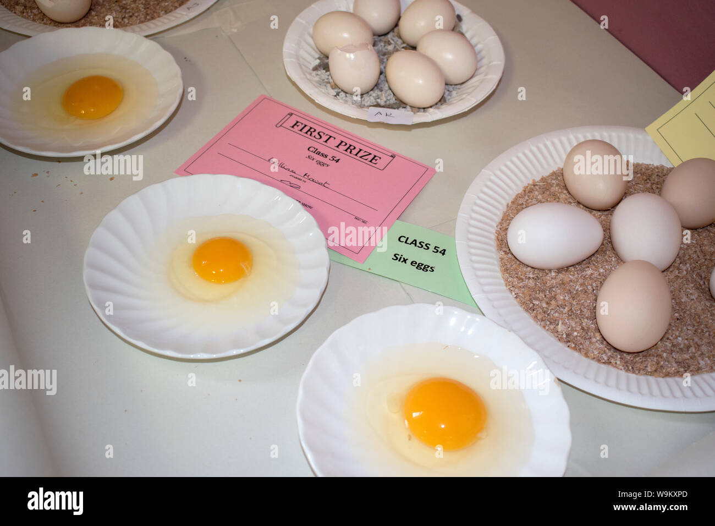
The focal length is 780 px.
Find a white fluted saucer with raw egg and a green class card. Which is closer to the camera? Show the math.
White fluted saucer with raw egg: at (429, 399), depth ≈ 41.1 cm
Green class card: at (417, 261), depth ≈ 50.0 cm
Comparison: 41.1 < 50.0
Closer to the camera: white fluted saucer with raw egg
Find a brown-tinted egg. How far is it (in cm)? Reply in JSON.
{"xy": [633, 306], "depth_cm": 43.5}
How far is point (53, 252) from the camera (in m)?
0.495
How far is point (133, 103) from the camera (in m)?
0.558
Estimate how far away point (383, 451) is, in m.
0.401
